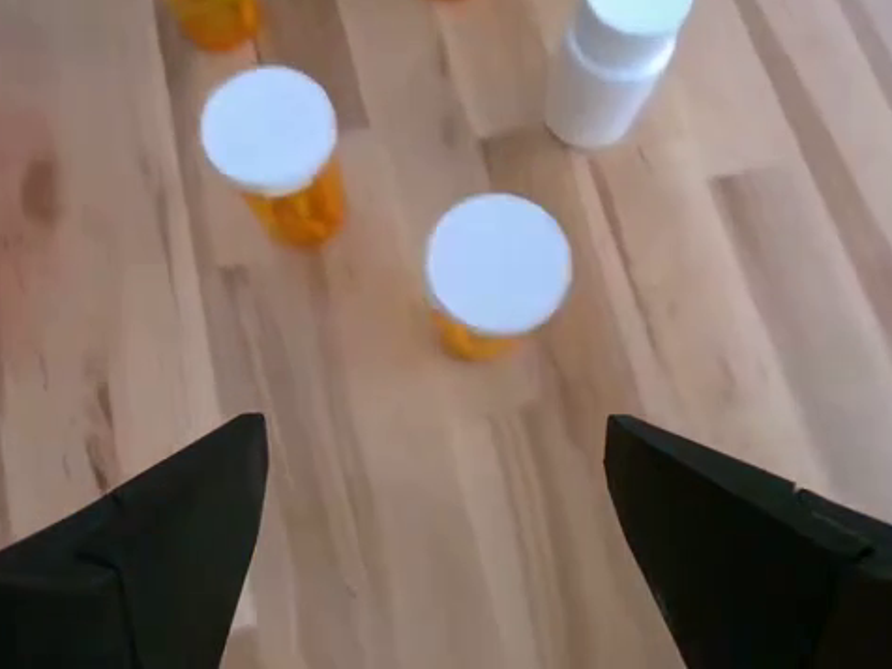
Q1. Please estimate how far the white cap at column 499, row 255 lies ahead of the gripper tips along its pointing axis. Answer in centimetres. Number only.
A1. 8.5

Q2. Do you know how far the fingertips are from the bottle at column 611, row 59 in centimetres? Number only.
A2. 16.5

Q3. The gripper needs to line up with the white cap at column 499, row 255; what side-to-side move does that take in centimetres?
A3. 2.4 to the right

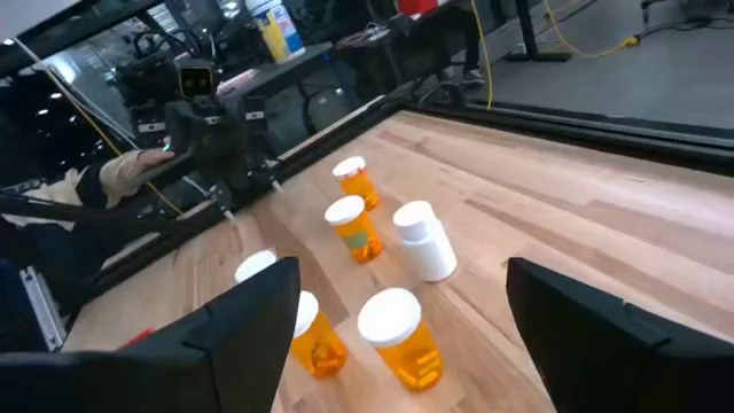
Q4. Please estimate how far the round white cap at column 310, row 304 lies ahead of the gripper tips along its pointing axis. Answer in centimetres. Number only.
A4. 15.2

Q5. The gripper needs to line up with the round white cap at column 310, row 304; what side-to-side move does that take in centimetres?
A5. 5.9 to the left

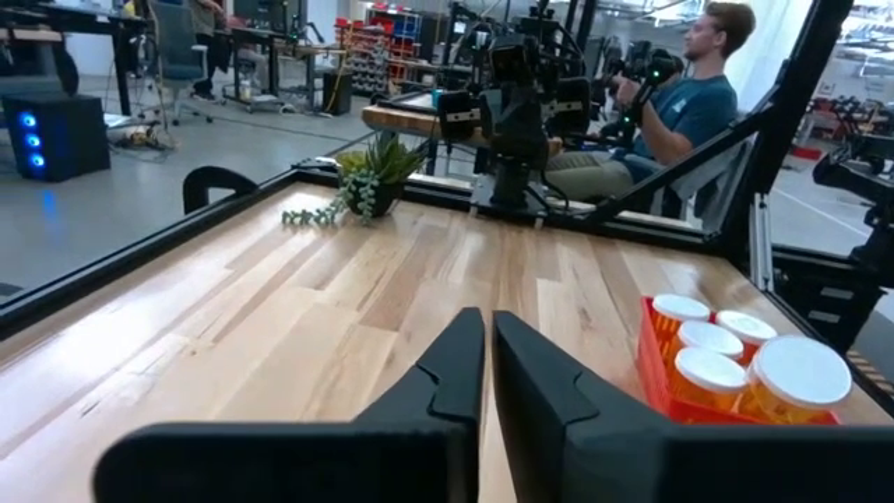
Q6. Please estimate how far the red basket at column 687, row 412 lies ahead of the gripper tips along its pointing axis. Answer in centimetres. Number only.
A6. 15.4

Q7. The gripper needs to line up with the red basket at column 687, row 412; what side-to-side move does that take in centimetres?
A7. 15.1 to the right

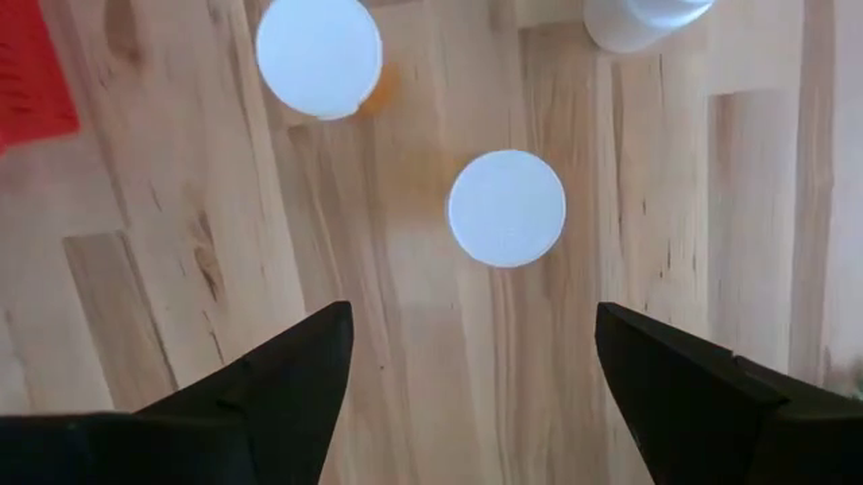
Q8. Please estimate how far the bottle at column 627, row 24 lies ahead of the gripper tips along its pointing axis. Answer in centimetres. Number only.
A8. 9.8

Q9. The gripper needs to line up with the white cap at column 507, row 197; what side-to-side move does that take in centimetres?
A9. 1.5 to the right

